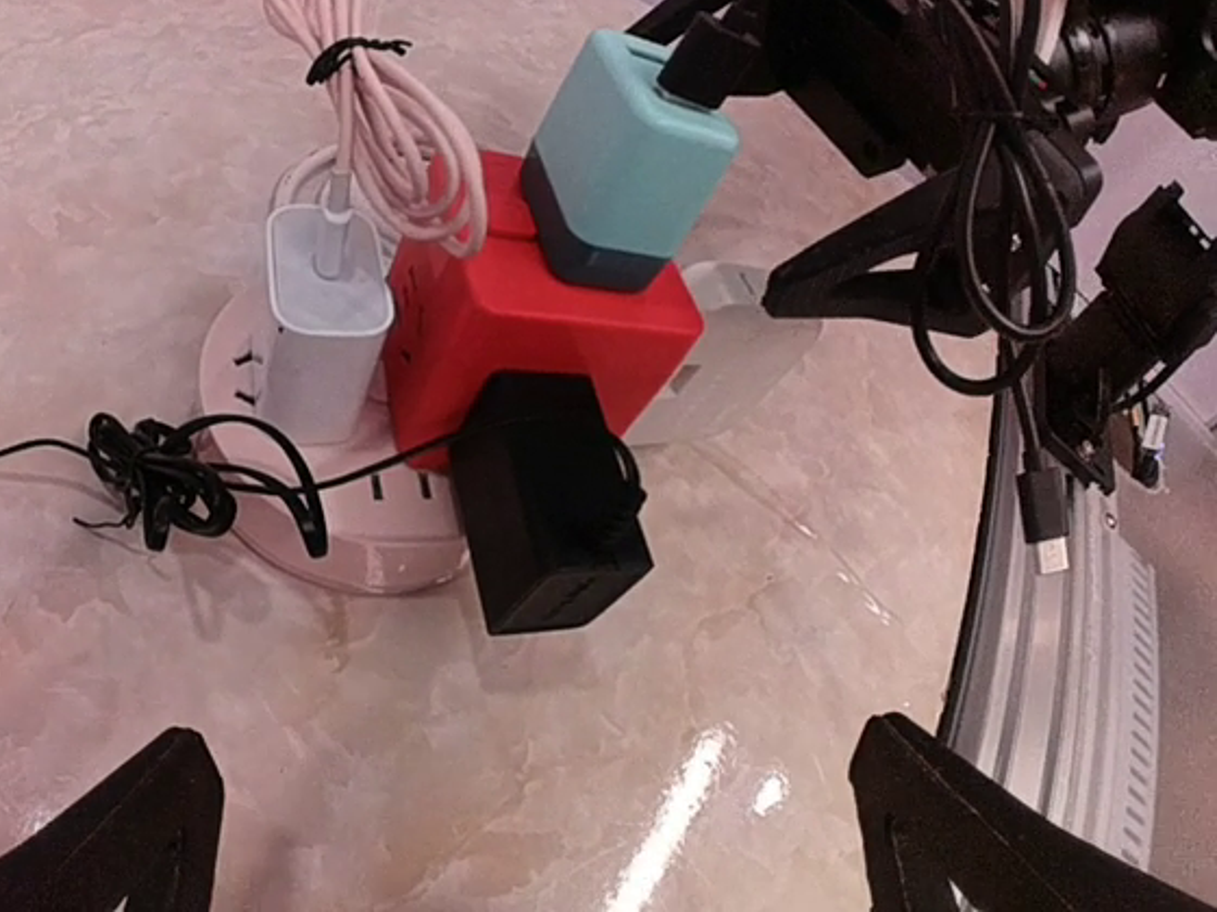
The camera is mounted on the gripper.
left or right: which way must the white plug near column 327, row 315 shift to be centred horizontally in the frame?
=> right
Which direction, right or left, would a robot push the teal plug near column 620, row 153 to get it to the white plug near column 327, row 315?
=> left
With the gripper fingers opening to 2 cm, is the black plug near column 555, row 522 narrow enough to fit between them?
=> no
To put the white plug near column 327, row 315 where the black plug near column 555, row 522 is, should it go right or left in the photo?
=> right
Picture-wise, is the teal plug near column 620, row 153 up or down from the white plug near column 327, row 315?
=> up
